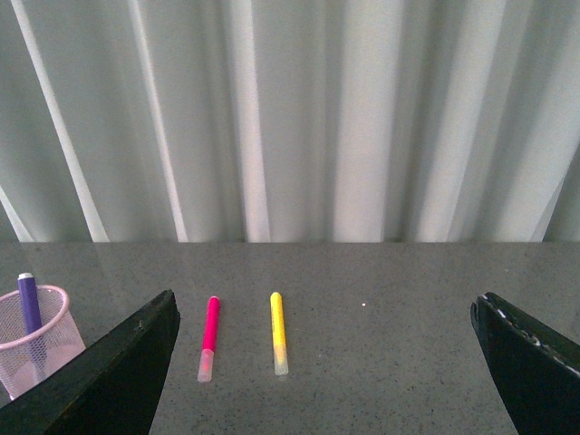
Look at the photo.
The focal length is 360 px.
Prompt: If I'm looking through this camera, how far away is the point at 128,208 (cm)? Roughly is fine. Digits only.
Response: 68

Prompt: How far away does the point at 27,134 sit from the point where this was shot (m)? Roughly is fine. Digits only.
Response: 0.61

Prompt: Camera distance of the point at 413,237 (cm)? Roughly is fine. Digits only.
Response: 69

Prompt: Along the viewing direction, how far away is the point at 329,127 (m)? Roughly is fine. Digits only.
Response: 0.60

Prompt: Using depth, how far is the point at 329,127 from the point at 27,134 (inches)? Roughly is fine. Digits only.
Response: 20

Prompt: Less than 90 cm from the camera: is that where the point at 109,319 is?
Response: Yes.

